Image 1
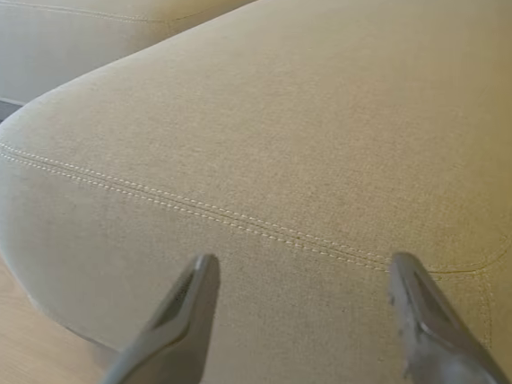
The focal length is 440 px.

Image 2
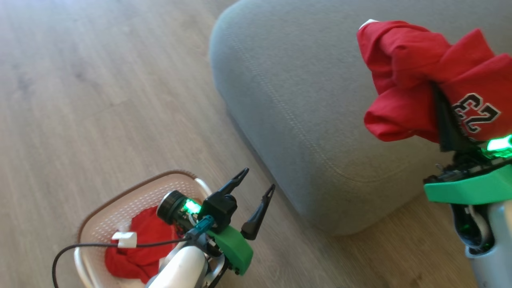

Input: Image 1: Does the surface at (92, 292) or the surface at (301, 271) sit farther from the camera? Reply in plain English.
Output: Probably the surface at (92, 292).
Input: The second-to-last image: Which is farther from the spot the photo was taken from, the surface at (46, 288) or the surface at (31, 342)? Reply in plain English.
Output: The surface at (31, 342) sits farther back.
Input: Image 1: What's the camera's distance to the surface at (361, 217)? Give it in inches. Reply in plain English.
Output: 12.1 in from the camera.
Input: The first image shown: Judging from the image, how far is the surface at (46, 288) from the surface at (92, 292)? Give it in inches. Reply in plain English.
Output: Best guess: 3.5 in.
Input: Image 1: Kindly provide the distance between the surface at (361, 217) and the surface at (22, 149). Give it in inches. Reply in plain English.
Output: The distance is about 13.1 in.
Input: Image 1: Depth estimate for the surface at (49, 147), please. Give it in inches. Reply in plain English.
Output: 17.1 in from the camera.
